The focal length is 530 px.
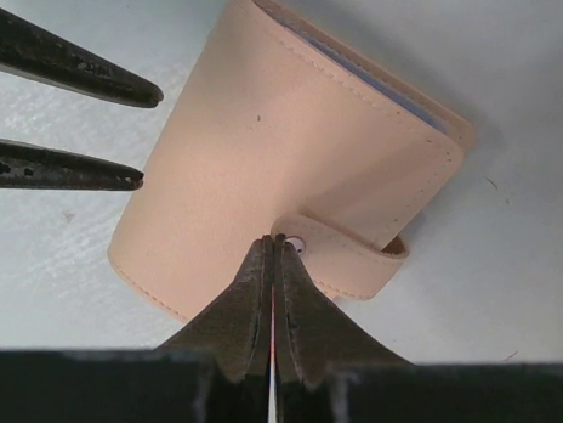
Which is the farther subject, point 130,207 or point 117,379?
point 130,207

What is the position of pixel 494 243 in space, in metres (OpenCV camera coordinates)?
(0.068, 0.010, 0.167)

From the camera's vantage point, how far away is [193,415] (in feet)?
0.104

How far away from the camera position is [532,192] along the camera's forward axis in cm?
15.6

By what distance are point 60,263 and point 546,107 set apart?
18.1 cm

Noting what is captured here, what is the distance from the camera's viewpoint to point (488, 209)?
0.162 meters

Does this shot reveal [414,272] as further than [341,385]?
Yes

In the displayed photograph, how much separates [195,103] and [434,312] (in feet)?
0.356

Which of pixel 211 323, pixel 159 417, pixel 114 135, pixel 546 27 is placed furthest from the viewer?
pixel 114 135

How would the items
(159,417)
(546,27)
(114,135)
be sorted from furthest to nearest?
(114,135) > (546,27) > (159,417)

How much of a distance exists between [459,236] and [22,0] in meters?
0.155

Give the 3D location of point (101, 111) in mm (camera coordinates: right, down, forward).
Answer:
(-59, -33, 171)

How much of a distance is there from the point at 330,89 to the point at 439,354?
0.112 metres

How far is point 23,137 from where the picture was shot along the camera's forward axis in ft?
0.597

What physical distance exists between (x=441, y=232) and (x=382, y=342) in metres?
0.052

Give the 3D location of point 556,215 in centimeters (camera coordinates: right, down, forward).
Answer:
(8.3, 0.1, 15.8)

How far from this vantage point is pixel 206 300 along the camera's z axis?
17.8 cm

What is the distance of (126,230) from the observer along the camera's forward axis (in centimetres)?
17.7

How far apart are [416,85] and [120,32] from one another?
8.9 centimetres

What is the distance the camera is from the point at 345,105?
0.137 metres

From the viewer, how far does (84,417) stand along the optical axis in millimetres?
31

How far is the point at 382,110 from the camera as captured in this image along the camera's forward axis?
0.136 meters

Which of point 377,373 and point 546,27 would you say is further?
point 546,27
